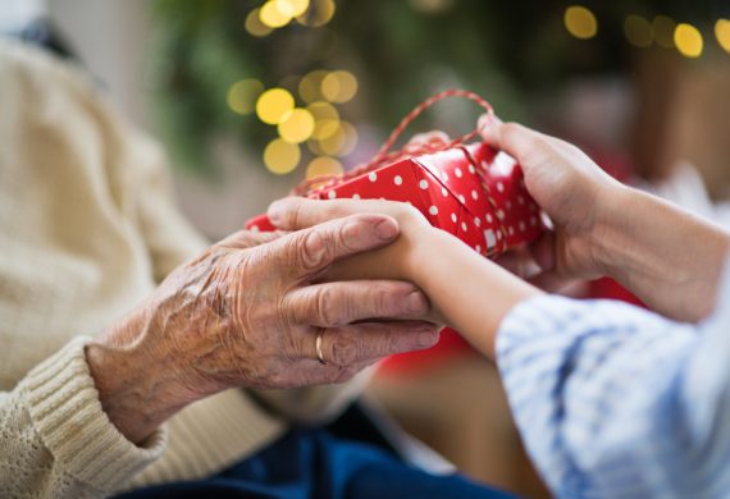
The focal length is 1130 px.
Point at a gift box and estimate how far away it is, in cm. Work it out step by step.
Location: (451, 196)
Opposite edges: (249, 221), (535, 204)
Apparent span = √((535 − 249)² + (221 − 204)²) = 287 px
Physical span ≈ 17.0 cm
Depth = focal length × physical span / apparent span = 1130 × 17.0 / 287 = 66.9 cm
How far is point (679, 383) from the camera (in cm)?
48.6
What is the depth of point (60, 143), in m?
0.875
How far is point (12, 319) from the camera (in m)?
0.735
